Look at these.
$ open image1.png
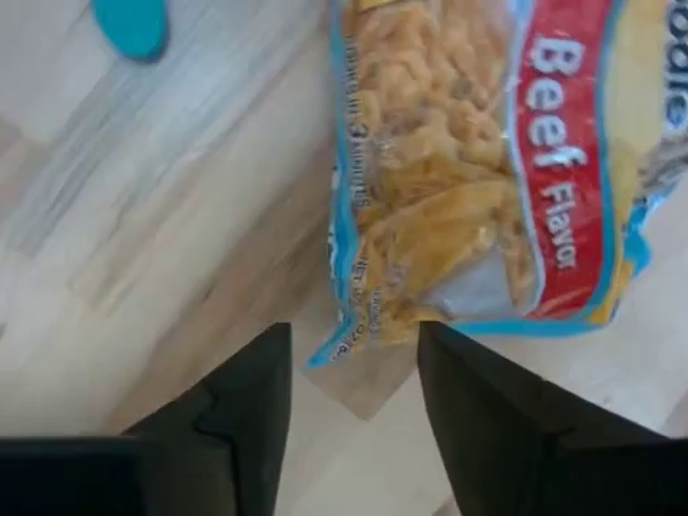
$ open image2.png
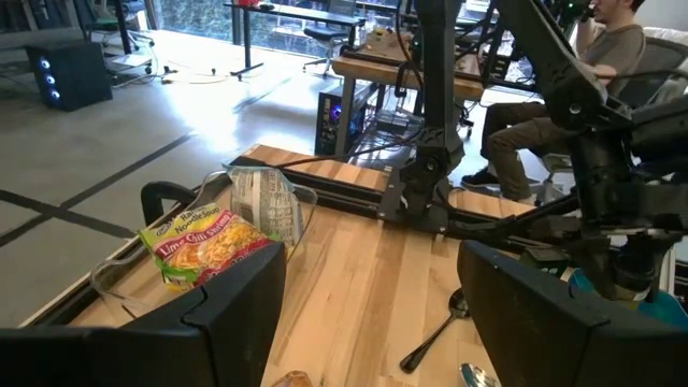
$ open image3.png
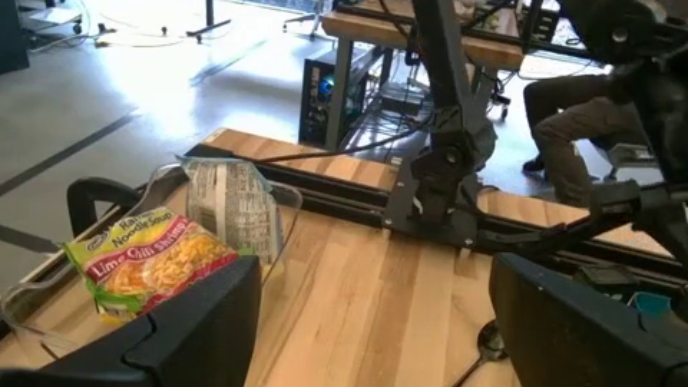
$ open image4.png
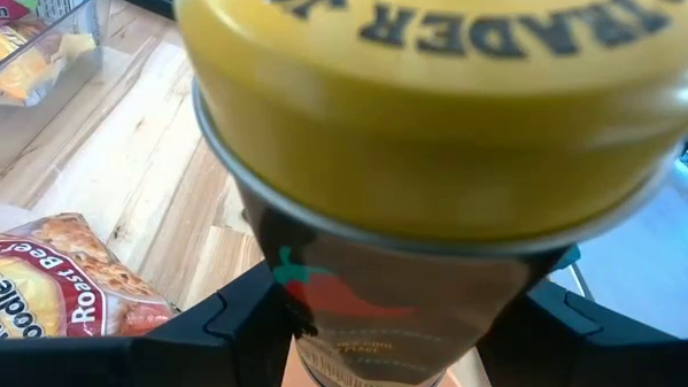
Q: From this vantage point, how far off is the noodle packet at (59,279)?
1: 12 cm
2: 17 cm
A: 2: 17 cm
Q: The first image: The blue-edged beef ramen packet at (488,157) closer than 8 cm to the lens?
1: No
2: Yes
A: 1: No
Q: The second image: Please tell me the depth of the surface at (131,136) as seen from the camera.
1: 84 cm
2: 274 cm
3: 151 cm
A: 2: 274 cm
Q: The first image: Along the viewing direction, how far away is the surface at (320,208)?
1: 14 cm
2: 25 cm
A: 1: 14 cm
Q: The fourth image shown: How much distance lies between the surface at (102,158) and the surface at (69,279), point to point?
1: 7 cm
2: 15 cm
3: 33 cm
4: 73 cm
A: 2: 15 cm
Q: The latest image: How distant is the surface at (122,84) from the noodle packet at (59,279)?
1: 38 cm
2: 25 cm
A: 2: 25 cm
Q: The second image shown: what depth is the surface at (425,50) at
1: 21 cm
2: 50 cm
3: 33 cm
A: 2: 50 cm
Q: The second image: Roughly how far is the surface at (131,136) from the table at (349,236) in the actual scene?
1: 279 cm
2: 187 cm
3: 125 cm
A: 1: 279 cm
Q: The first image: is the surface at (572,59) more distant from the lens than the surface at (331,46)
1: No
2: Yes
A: 1: No
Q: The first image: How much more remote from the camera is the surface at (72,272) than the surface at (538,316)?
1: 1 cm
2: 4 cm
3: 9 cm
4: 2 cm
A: 4: 2 cm
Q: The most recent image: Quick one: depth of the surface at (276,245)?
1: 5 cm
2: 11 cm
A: 1: 5 cm
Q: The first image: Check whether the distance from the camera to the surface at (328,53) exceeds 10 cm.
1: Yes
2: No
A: 1: Yes
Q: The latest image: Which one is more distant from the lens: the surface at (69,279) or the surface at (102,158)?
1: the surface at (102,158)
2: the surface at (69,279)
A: 1: the surface at (102,158)
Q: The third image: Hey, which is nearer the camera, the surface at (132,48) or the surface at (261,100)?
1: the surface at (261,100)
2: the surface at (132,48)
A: 1: the surface at (261,100)
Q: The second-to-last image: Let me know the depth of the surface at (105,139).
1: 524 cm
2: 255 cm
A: 2: 255 cm
